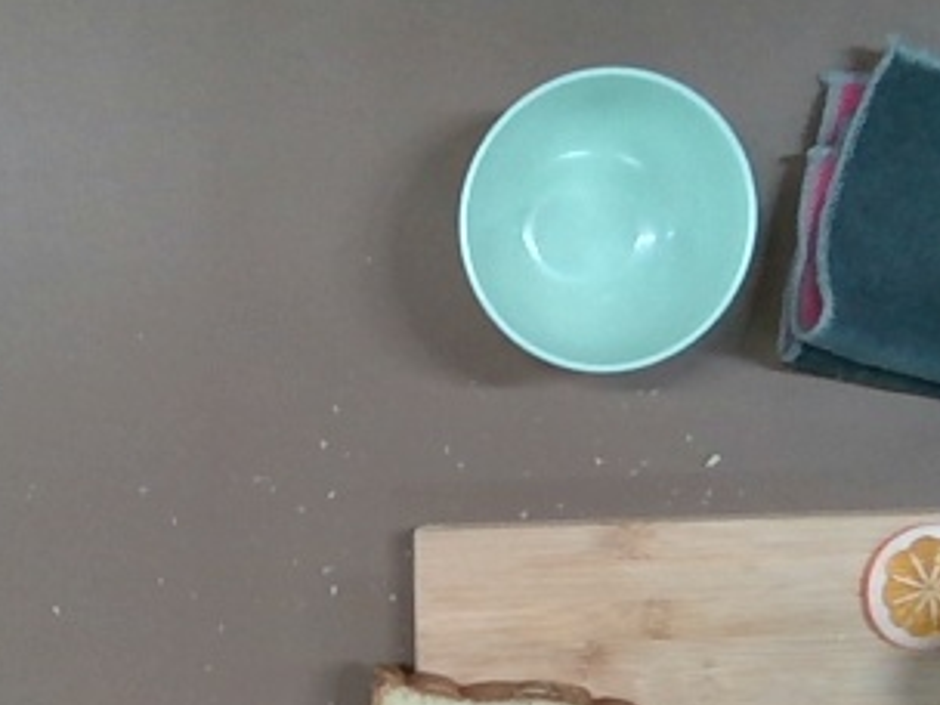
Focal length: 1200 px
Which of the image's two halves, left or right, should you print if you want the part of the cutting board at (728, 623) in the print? Right.
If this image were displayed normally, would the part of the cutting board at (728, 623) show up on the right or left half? Right.
